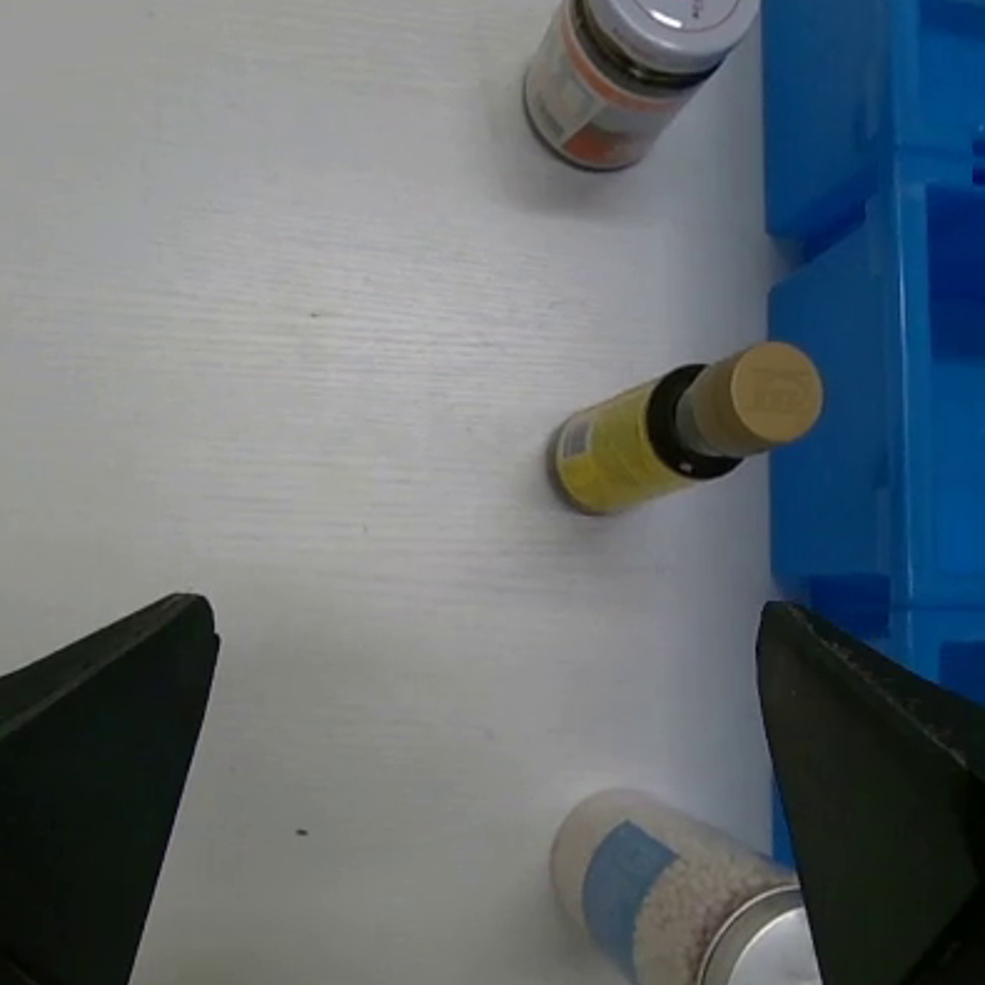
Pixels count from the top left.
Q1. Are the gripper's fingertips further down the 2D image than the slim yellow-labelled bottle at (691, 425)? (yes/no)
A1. Yes

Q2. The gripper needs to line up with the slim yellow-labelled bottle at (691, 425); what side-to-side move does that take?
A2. Right 5.5 centimetres

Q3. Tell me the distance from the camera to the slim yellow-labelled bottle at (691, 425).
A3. Approx. 28.1 centimetres

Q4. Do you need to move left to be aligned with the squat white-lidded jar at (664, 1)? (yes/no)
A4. No

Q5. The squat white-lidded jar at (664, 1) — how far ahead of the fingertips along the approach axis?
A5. Approx. 25.7 centimetres

